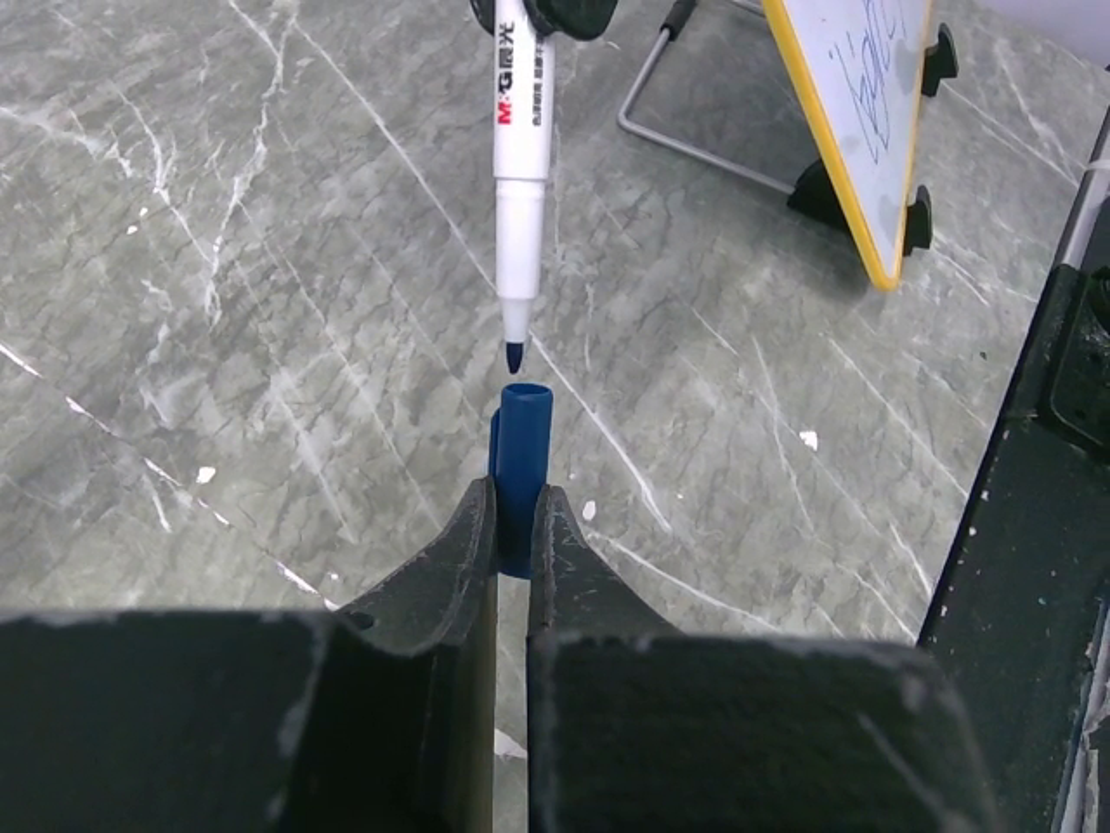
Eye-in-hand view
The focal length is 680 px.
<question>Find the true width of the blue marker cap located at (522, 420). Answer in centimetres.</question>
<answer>~1.1 centimetres.</answer>
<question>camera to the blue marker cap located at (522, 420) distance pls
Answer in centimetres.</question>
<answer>~13.8 centimetres.</answer>
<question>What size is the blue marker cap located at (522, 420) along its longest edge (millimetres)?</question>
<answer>~42 millimetres.</answer>
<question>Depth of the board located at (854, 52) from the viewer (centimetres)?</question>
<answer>~29.2 centimetres.</answer>
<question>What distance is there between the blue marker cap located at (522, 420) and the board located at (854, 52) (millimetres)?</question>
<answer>~260 millimetres.</answer>
